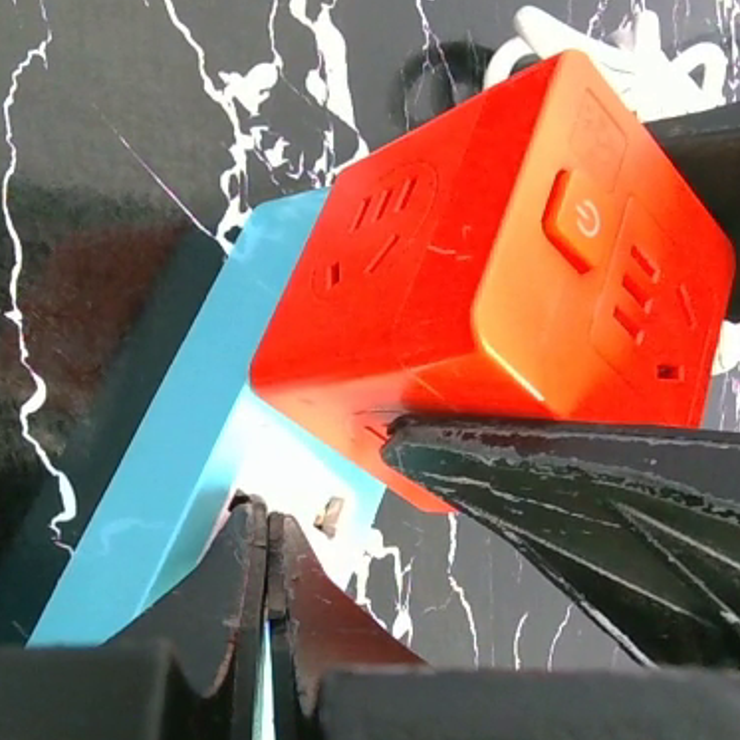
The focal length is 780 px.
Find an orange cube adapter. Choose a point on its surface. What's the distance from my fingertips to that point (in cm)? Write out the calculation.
Where the fingertips would meet: pixel (268, 536), depth: about 14.9 cm
Orange cube adapter: pixel (516, 260), depth: about 11.2 cm
Forward = object depth - fingertip depth = 11.2 - 14.9 = -3.7 cm
Right of the fingertips: about 3.6 cm
Down from the fingertips: about -4.5 cm
Distance = sqrt(forward^2 + right^2 + down^2) = sqrt((-3.7)^2 + 3.6^2 + (-4.5)^2) = 6.8 cm
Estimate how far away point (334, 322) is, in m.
0.135
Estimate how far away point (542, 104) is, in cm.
11.9
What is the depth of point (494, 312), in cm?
10.9
